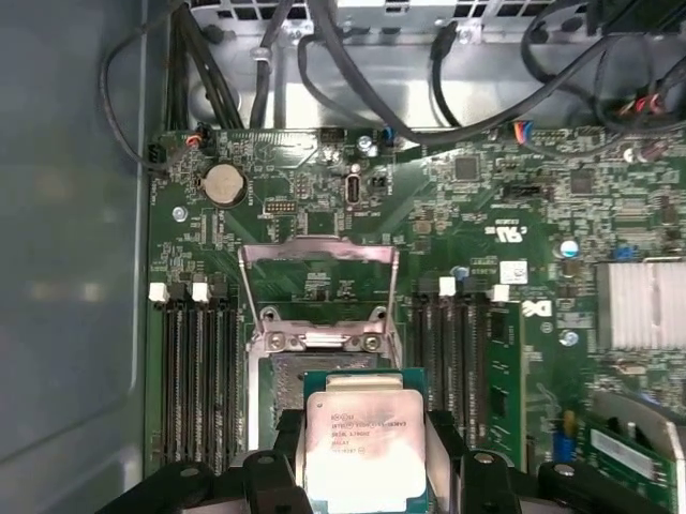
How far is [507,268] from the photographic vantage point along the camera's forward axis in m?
0.212

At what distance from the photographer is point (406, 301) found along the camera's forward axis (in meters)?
0.212

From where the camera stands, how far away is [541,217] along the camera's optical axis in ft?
0.701

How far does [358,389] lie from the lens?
0.157 meters

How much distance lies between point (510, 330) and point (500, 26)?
16.8 centimetres

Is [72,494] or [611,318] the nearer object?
[72,494]

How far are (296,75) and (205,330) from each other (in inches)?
5.76

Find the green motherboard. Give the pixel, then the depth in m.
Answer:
(482, 215), 0.214 m

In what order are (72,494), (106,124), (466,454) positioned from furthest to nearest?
1. (106,124)
2. (72,494)
3. (466,454)

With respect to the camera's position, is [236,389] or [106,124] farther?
[236,389]

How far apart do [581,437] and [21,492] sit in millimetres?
216

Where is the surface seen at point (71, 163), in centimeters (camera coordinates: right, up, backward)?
(-10.3, 3.8, -16.1)

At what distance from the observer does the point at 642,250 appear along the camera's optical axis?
211 millimetres

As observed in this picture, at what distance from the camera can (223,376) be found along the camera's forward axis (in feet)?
0.685

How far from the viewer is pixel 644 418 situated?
154mm

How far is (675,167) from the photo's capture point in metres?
0.214

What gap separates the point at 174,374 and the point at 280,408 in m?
0.056

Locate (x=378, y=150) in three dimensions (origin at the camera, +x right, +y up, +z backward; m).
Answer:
(0.020, 0.057, -0.217)
